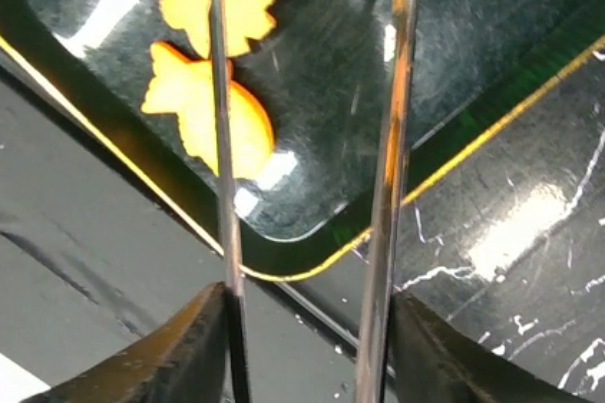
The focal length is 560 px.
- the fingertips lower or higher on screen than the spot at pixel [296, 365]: Higher.
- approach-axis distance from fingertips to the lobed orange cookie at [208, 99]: 0.099 m.
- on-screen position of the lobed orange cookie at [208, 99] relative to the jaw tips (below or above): Above.
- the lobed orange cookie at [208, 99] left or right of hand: Left.
